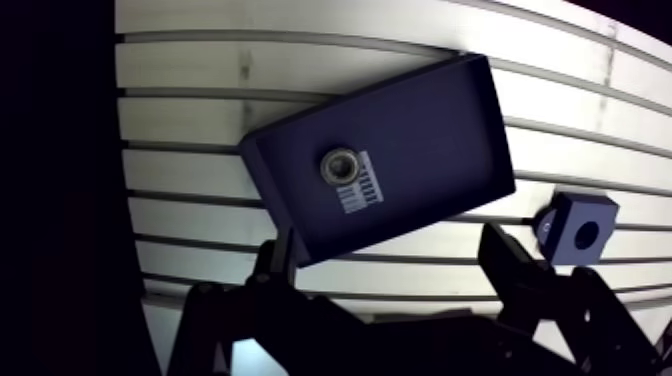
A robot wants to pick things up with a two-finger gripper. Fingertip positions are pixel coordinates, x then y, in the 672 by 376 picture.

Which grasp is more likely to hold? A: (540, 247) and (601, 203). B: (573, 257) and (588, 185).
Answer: B

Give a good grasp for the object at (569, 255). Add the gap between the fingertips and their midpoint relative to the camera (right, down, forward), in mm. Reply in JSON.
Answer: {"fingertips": [[554, 259], [588, 188]], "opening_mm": 89, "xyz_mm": [270, 36, 349]}

